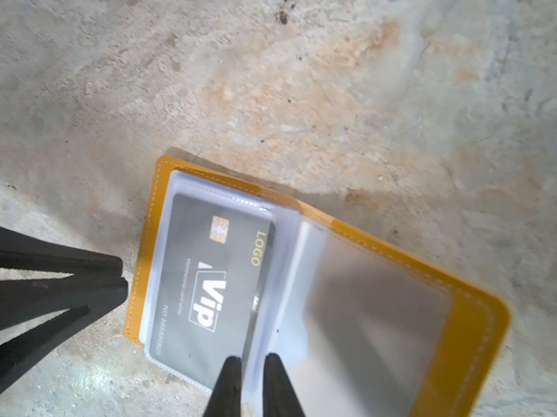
Tell me the actual length of the dark grey credit card. -> Roughly 8.5 cm.
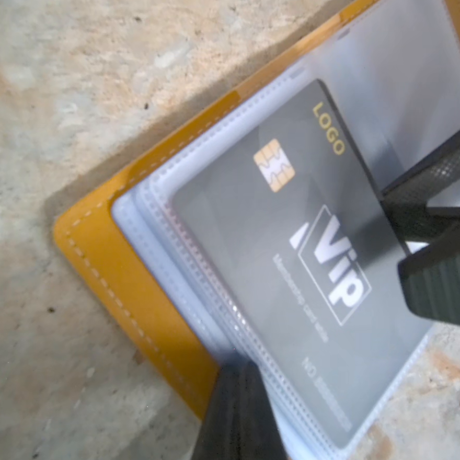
Tell me the actual length of the dark grey card. -> Roughly 8.5 cm.
